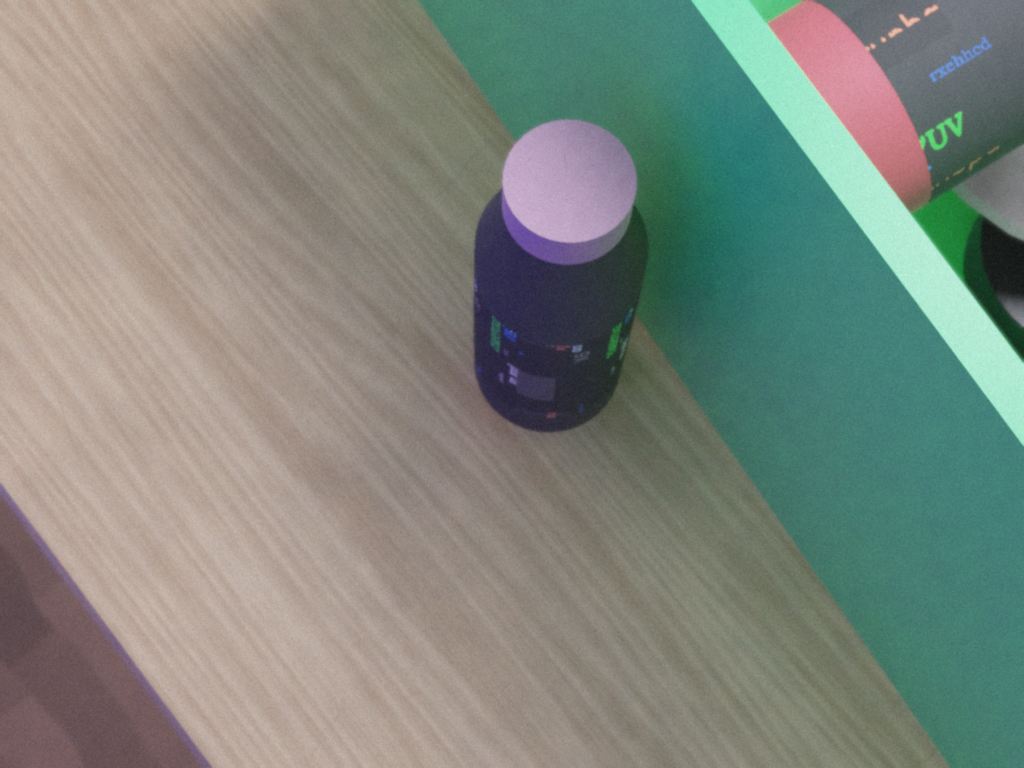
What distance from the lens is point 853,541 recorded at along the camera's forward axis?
1.499 ft

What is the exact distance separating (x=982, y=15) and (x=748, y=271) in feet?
0.26

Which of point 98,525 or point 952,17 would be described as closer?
point 952,17

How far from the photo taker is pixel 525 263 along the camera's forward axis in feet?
1.36

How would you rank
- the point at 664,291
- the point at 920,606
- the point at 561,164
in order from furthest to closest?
1. the point at 664,291
2. the point at 920,606
3. the point at 561,164

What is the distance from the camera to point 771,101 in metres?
0.36

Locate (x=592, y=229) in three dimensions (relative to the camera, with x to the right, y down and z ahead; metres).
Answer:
(0.018, -0.034, 0.396)

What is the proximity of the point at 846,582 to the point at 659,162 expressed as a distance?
0.13 metres

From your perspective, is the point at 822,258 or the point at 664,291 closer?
the point at 822,258

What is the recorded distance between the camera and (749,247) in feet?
1.35

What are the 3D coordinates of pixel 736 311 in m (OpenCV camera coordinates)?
(0.055, -0.018, 0.443)

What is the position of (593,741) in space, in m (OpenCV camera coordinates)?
(0.022, 0.097, 0.486)

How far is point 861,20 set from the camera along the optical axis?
16.08 inches

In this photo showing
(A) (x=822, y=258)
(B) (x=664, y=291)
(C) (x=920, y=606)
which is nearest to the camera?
(A) (x=822, y=258)

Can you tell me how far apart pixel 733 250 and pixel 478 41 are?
0.441 ft

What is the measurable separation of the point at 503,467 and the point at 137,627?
4.36 inches

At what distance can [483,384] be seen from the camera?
50.6cm

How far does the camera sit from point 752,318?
435 mm

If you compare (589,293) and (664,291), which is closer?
(589,293)

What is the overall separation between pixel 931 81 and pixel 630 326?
0.10m

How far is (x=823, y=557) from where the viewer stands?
487 mm

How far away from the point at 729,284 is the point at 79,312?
0.649ft

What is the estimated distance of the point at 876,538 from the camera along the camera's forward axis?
17.31 inches
